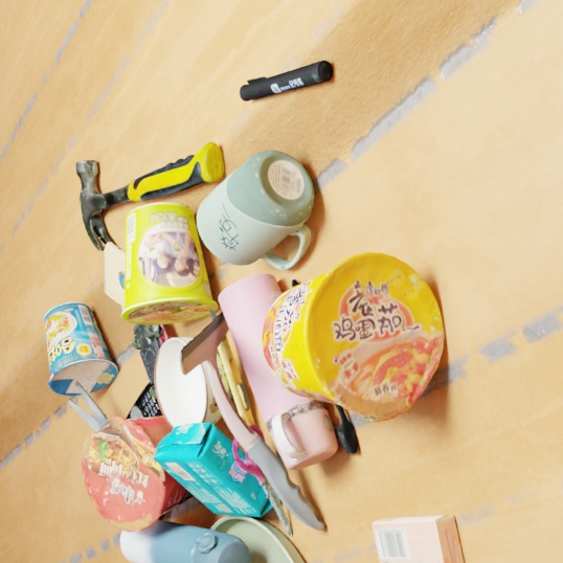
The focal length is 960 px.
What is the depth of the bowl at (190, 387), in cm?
111.9
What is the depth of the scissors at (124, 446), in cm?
129.6
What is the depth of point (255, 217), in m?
0.923
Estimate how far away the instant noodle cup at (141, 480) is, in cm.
117.2
